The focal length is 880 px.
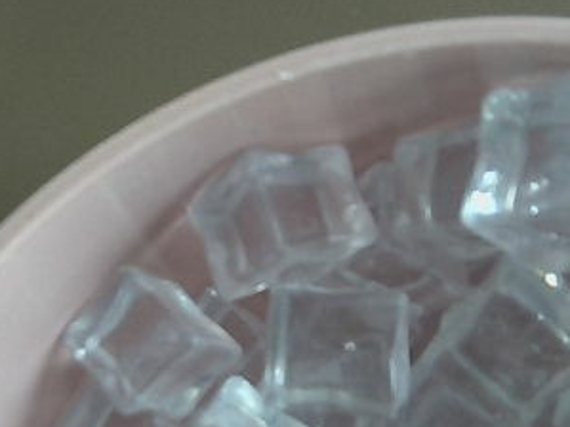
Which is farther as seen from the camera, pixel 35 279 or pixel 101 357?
pixel 101 357

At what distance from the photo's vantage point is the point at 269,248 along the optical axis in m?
0.157

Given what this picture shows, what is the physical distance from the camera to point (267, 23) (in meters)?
0.222

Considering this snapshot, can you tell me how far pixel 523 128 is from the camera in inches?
5.39

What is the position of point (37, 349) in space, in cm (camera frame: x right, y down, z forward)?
(-4.5, 2.5, 15.9)

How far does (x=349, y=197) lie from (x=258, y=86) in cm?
4.4

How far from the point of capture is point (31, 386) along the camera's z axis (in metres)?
0.165

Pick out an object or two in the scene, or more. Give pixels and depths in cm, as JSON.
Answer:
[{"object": "ice", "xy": [334, 347], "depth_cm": 16.4}]

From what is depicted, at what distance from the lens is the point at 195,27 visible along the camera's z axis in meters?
0.221

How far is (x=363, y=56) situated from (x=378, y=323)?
0.194ft

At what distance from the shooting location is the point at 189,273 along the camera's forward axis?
0.168m

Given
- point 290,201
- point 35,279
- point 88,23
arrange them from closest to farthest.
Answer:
point 35,279 < point 290,201 < point 88,23

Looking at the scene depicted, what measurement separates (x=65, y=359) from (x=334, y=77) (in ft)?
0.262

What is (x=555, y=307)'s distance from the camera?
0.157 metres

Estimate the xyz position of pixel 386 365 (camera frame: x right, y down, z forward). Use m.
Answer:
(0.019, 0.028, 0.165)

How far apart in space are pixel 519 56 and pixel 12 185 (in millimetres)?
137

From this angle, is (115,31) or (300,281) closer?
(300,281)

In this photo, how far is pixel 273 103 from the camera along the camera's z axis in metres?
0.132
